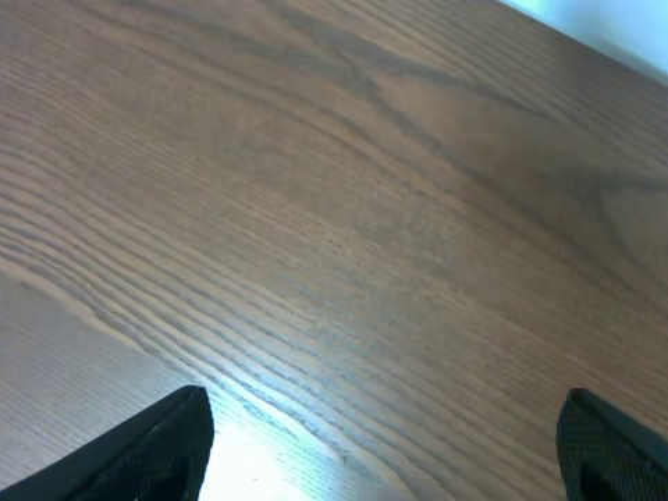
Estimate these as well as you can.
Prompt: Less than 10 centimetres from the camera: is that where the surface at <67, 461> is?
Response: Yes

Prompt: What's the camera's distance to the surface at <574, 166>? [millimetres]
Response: Approximately 317 millimetres

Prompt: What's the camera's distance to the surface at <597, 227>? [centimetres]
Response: Approximately 31.1 centimetres

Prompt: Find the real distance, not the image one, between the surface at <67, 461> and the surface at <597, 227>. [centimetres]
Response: Approximately 33.8 centimetres

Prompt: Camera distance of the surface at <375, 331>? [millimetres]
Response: Approximately 319 millimetres

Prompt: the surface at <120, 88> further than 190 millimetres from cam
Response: Yes

